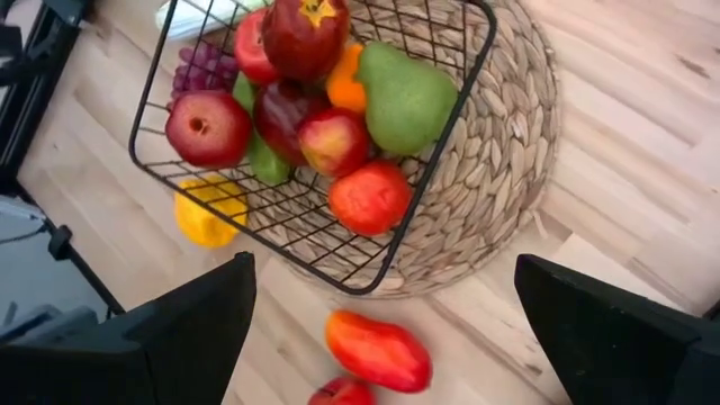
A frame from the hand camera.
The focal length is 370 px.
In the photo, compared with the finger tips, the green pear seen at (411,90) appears higher.
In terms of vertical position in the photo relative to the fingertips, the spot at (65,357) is further down.
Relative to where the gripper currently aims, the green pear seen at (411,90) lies 3.0cm right and 3.9cm up.
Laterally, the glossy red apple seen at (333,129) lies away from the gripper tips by 3.2cm left.
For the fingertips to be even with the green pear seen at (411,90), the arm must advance 19.8cm.
